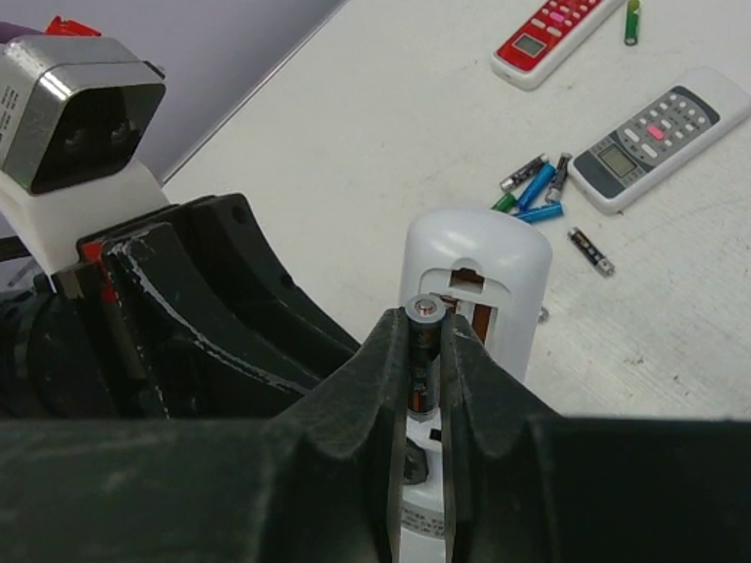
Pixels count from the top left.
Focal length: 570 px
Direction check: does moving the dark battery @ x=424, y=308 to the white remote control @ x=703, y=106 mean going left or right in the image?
right
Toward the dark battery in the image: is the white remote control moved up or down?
down
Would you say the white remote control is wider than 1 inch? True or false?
True
